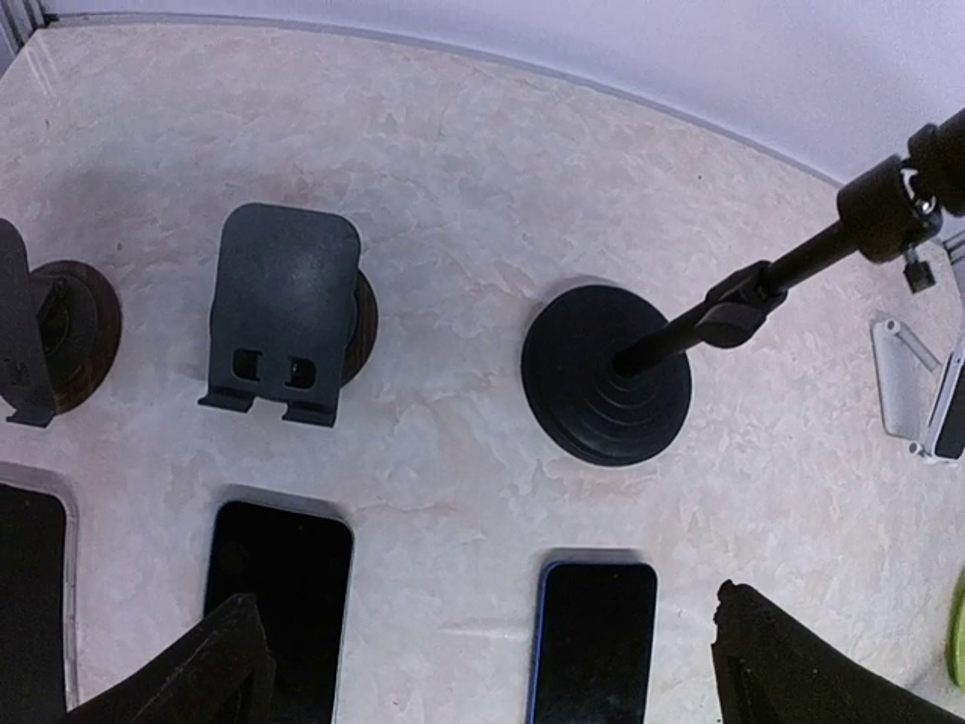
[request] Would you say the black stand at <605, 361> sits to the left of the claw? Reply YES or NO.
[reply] NO.
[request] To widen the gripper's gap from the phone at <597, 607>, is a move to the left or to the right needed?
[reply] Left.
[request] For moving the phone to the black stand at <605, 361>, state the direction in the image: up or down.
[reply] Up.
